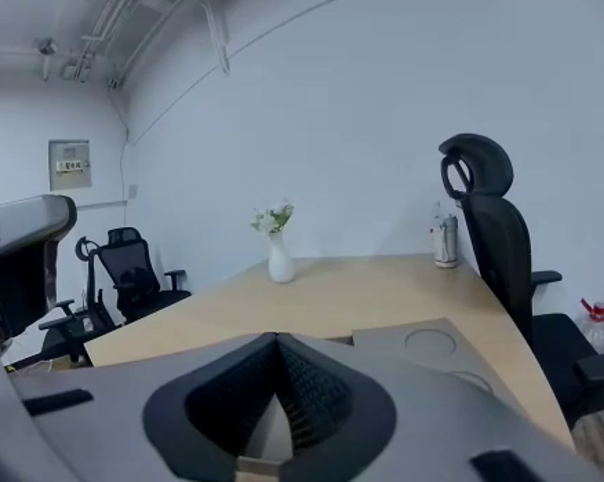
Q: So how far away from us is the lid seen at (435, 347) in this picture? A rough figure will do.
A: Roughly 0.3 m.
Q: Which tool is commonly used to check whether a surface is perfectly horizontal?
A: A spirit level
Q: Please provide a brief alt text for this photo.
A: A robot's-eye view of an office room with furniture and a floral decoration beside a plain wall.
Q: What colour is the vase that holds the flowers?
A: White
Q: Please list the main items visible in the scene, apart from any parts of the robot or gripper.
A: Desk, office chairs, vase of flowers, bottles, wall-mounted box
